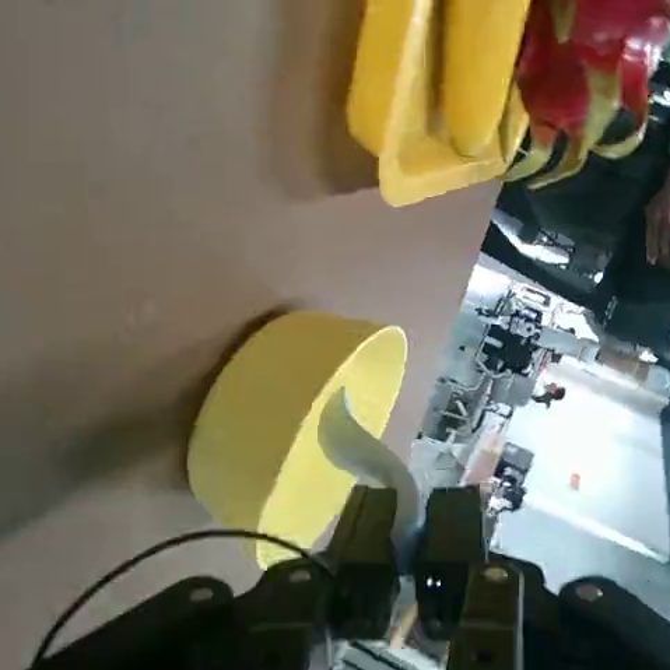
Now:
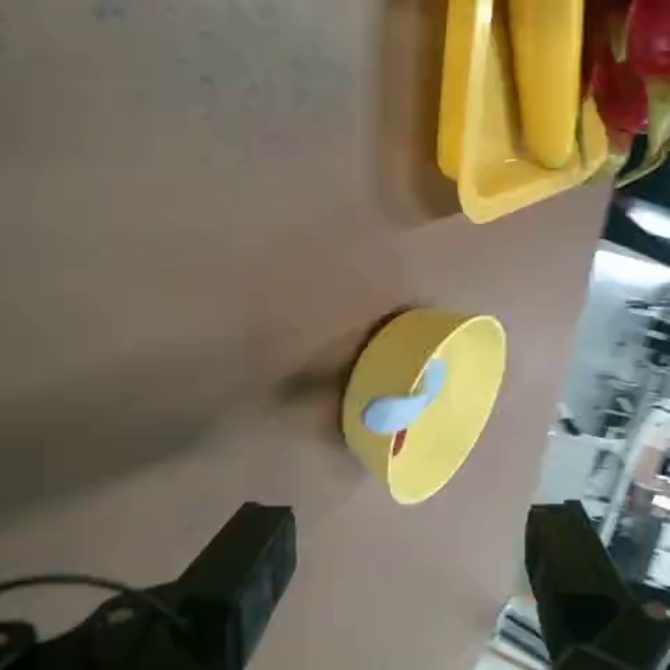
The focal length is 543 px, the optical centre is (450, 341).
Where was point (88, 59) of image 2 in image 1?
out of view
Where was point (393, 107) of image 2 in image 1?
[301, 22]
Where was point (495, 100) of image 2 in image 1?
[418, 57]
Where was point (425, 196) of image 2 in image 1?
[328, 165]
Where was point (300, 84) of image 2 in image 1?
out of view
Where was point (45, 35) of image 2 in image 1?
out of view
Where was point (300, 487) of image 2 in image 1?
[112, 561]
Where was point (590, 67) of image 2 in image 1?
[523, 45]
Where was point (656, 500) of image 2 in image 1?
[490, 501]
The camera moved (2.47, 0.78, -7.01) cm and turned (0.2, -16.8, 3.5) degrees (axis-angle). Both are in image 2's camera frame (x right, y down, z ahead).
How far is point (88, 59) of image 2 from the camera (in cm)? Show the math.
Same point in image 1: out of view, so can't triangulate
Estimated depth ≈ 14.5 cm
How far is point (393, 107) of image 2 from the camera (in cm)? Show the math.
Same point in image 1: (301, 22)
Lens distortion: small
Without the rotation = (301, 22) rotated by (-0.2, 16.8, -3.5) degrees = (446, 42)
Disparity in y = 42 - 107 = -65 px
Pixels from centre = 42 - 341 = -299 px
Depth = (focal length · move down - pixels from centre · move ahead) / disparity = (543 · 0.78 - (-299) · (-7.01)) / (-65) = (423.54 - 2095.99) / (-65) = -1672.45 / (-65) = 25.7 cm
